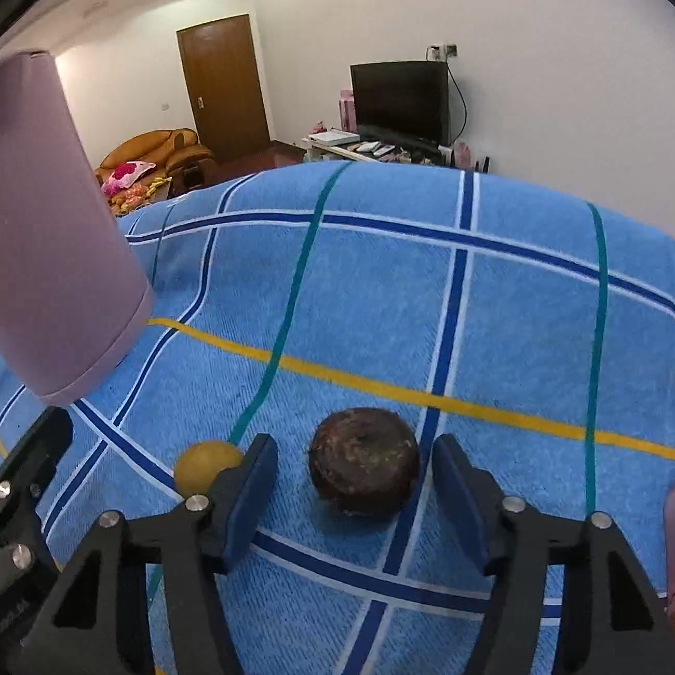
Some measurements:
Quick check: width of the dark brown round fruit at (364, 460)?
(1) 13 cm
(2) 23 cm
(3) 4 cm
(4) 7 cm
3
hey which is further back, the dark brown round fruit at (364, 460) or the blue checked cloth
(1) the blue checked cloth
(2) the dark brown round fruit
1
the depth at the small tan round fruit at (197, 467)?
(1) 15 cm
(2) 22 cm
(3) 7 cm
(4) 10 cm
4
